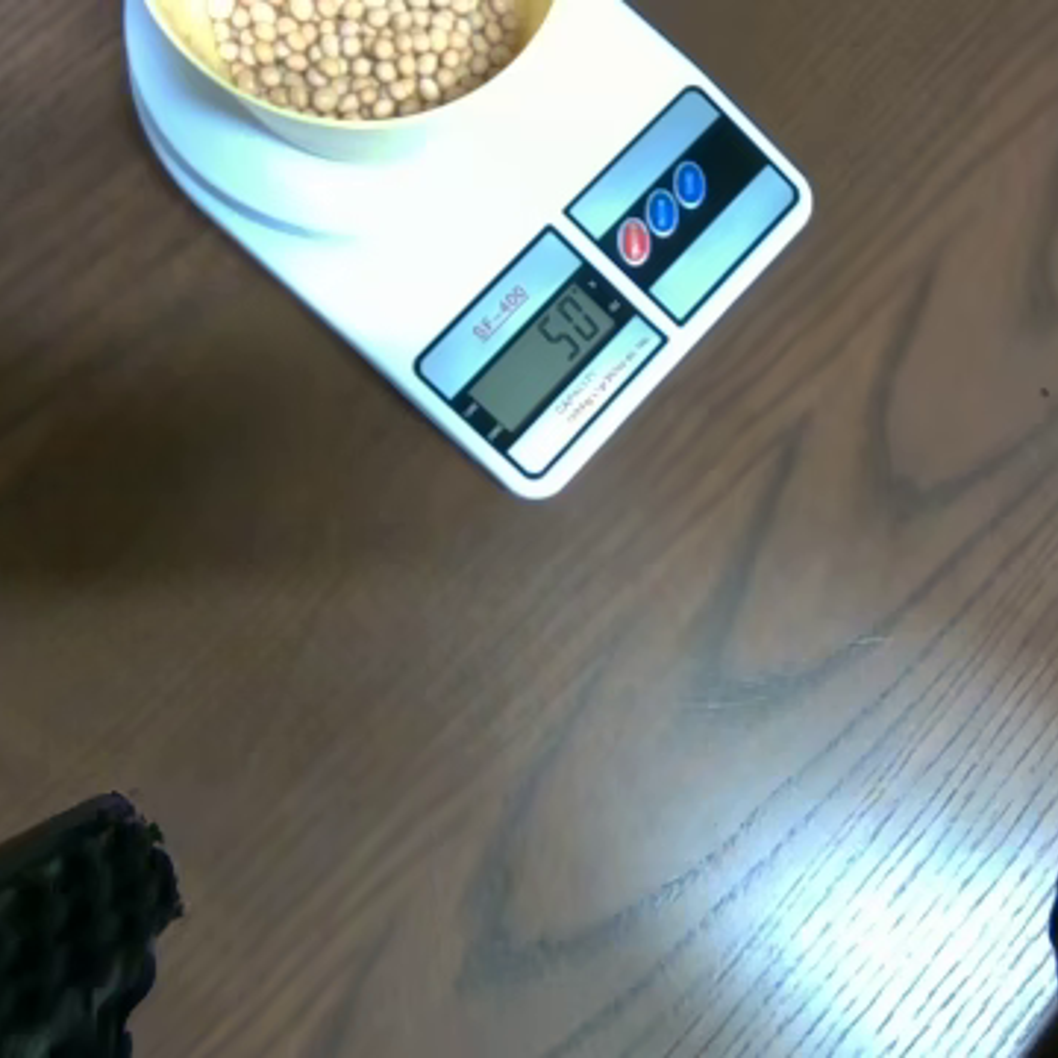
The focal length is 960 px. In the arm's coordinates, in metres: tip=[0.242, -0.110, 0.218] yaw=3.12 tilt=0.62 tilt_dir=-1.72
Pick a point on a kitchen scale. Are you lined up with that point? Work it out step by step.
Kitchen scale: at (686, 107)
Where the gripper would land if it went straight down: (550, 740)
Gap right in the image ≈ 0.039 m
Gap up in the image ≈ 0.216 m
Image right, in the arm's axes = (cos(yaw), sin(yaw)) = (cos(3.12), sin(3.12)) = (-1.000, 0.022)
Image up, in the arm's axes = (-sin(yaw), cos(yaw)) = (-0.022, -1.000)
Move = gap right * image right + gap up * image up = 0.039 * (-1.000, 0.022) + 0.216 * (-0.022, -1.000) = (-0.044, -0.215) m
Target = tip + move = (0.242, -0.110) + (-0.044, -0.215) = (0.198, -0.325) m
Distance to move = sqrt((-0.044)^2 + (-0.215)^2) = 0.219 m
Lined up (within 0.02 m)? 0.219 >= 0.02, so no
